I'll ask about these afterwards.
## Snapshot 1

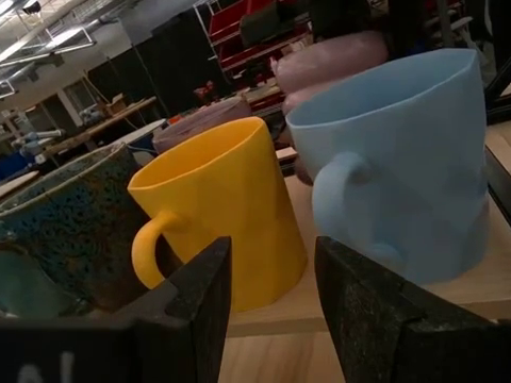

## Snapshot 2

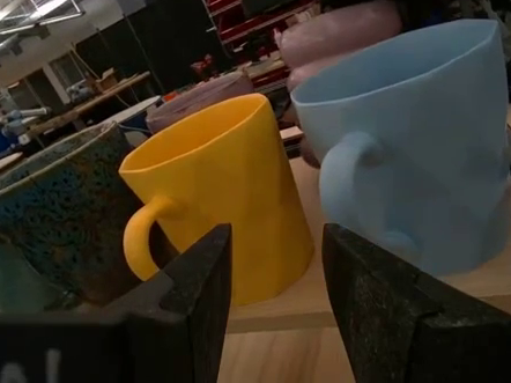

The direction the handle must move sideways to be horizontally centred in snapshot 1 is right.
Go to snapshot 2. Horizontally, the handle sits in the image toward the left.
